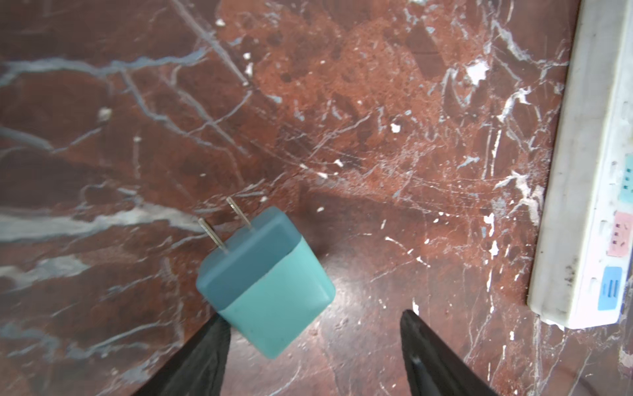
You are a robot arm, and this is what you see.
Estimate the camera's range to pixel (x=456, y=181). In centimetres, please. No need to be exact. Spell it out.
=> fifteen centimetres
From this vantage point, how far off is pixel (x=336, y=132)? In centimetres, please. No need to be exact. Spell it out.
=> twelve centimetres
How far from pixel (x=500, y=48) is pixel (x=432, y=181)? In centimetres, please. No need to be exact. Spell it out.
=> eleven centimetres
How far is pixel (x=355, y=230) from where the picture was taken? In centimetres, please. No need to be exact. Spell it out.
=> thirteen centimetres
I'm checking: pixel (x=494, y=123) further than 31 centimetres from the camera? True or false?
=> false
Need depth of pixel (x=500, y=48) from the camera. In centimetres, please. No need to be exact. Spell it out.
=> sixteen centimetres
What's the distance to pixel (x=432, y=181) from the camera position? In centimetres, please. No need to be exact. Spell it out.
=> fifteen centimetres
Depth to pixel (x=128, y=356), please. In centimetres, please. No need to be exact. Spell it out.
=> ten centimetres
